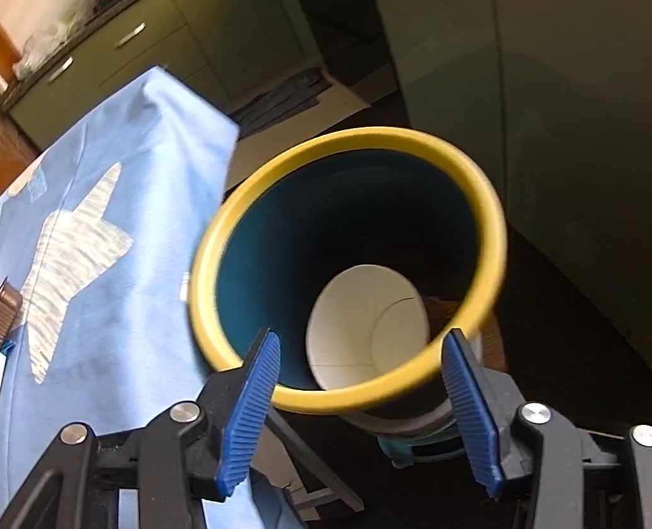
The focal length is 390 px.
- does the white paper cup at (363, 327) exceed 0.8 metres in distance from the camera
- No
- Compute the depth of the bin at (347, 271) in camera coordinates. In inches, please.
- About 14.8 inches
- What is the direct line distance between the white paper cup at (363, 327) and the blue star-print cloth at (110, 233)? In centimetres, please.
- About 24.6 centimetres
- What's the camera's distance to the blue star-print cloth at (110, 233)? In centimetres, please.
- About 30.0 centimetres
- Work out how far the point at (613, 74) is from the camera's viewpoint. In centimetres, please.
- About 32.7 centimetres
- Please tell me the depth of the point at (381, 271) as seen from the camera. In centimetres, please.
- About 35.4 centimetres
